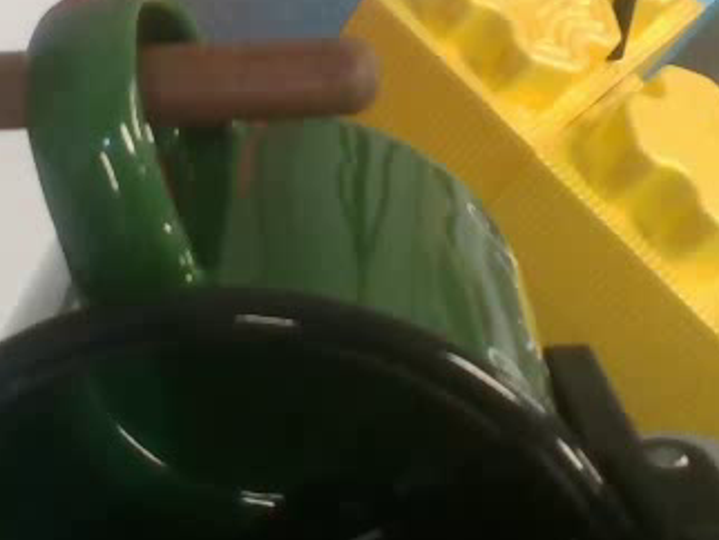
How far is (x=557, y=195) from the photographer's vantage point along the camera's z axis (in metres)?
0.903

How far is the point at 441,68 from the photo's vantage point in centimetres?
92.1

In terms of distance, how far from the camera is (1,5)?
571 millimetres

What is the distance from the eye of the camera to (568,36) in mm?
934

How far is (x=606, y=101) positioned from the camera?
3.182ft

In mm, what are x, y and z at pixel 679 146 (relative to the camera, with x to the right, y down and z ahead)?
(210, -82, 894)

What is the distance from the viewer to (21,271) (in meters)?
0.503

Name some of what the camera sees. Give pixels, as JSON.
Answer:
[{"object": "green mug", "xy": [351, 219]}]

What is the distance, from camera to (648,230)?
0.896 metres

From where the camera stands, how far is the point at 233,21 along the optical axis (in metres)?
1.005
